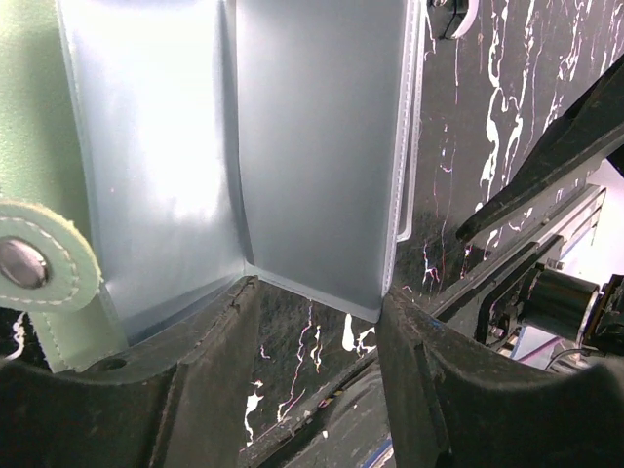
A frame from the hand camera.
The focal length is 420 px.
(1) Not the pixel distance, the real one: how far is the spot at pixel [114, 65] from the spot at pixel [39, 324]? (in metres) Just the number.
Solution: 0.068
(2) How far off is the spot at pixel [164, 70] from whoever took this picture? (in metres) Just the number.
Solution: 0.105
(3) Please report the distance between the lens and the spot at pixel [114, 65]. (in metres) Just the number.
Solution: 0.097
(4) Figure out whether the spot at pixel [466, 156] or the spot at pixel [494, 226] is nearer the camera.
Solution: spot at pixel [494, 226]
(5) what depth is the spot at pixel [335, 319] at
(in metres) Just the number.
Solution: 0.208
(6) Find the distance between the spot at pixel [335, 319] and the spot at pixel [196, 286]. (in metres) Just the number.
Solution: 0.096
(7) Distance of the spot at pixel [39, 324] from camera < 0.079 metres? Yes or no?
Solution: No
